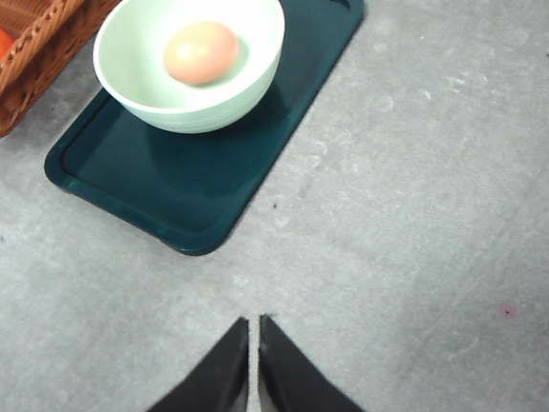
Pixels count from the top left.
**Estimate how far from the lens the egg is.**
32 centimeters.

**Does the egg fit in 10 centimeters of space side to side? (Y/N)**
Y.

**What's the distance from my viewpoint to the bowl?**
33 centimeters.

